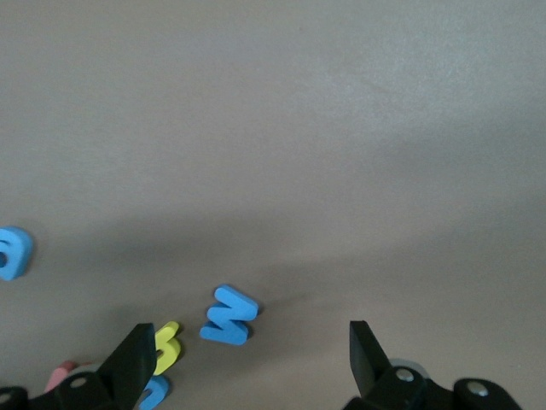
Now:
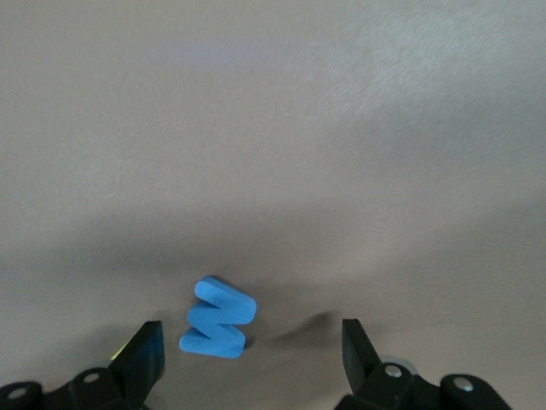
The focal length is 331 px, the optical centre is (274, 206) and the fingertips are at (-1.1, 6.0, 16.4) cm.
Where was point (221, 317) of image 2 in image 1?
[232, 314]
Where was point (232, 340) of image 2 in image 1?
[239, 332]
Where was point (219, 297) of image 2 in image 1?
[232, 300]
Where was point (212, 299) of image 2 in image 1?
[226, 301]
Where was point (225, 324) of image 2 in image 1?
[234, 320]
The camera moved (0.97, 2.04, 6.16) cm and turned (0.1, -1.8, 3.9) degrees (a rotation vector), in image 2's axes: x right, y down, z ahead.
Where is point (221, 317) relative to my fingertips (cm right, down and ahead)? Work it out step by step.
In image 1: (232, 314)
Lens distortion: small
Without the rotation = (232, 314) rotated by (-0.1, 1.8, -3.9) degrees = (250, 317)
Shift in x = 250 - 221 = 29 px
Pixels from centre = 250 - 274 = -24 px
Depth = (focal length · move right - pixels from centre · move ahead) / shift = (331 · 0.97 - (-24) · 6.16) / 29 = (321.07 - (-147.84)) / 29 = 468.91 / 29 = 16.2 cm
Right of the camera = (x - centre x) · depth / focal length = (221 - 274) · 16.2 / 331 = -2.6 cm
Down from the camera = (y - centre y) · depth / focal length = (317 - 206) · 16.2 / 331 = 5.4 cm
From the fingertips = (right, down, depth) - fingertips = (-2.6, 5.4, 16.2) - (-1.1, 6.0, 16.4) = (-1.5, -0.6, -0.2) cm
Between the fingers? yes
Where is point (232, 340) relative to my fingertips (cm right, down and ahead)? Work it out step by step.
In image 1: (239, 332)
Lens distortion: small
Without the rotation = (239, 332) rotated by (-0.1, 1.8, -3.9) degrees = (258, 334)
Shift in x = 258 - 232 = 26 px
Pixels from centre = 258 - 274 = -16 px
Depth = (focal length · move right - pixels from centre · move ahead) / shift = (331 · 0.97 - (-16) · 6.16) / 26 = (321.07 - (-98.56)) / 26 = 419.63 / 26 = 16.1 cm
Right of the camera = (x - centre x) · depth / focal length = (232 - 274) · 16.1 / 331 = -2.0 cm
Down from the camera = (y - centre y) · depth / focal length = (340 - 206) · 16.1 / 331 = 6.5 cm
From the fingertips = (right, down, depth) - fingertips = (-2.0, 6.5, 16.1) - (-1.1, 6.0, 16.4) = (-0.9, 0.5, -0.3) cm
Between the fingers? yes
